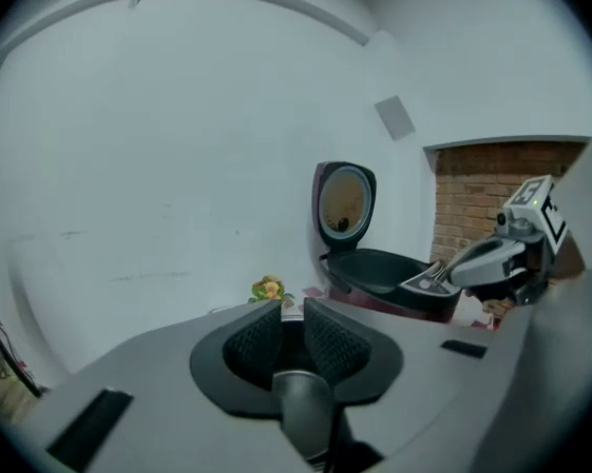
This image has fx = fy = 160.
From the viewpoint of this photo, point (166, 322) is 40.1 cm away.
Going straight from point (390, 97) to point (415, 215) covers 61.5 cm.
Point (188, 296) and point (166, 322) are 13.4 cm apart.
Along the camera's viewing axis, point (390, 97) is 54.3 cm out.
In this image, the depth of point (392, 193) is roughly 79.6 cm.
Relative to the camera, point (267, 170) sits at a depth of 47.4 cm.
Weighing point (415, 215) against point (317, 188) for camera distance, the nearer is point (317, 188).
